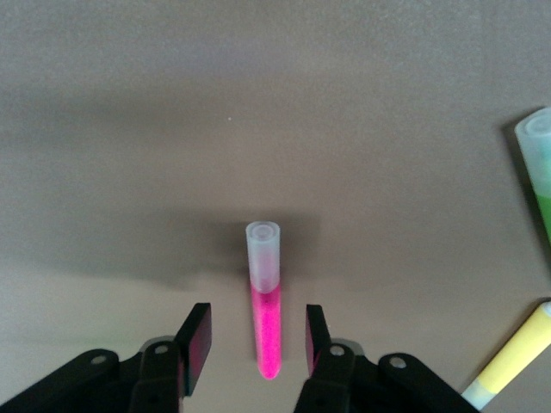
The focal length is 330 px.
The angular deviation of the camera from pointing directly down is 38°.
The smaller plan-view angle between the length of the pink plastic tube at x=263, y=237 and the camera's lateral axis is 90°.
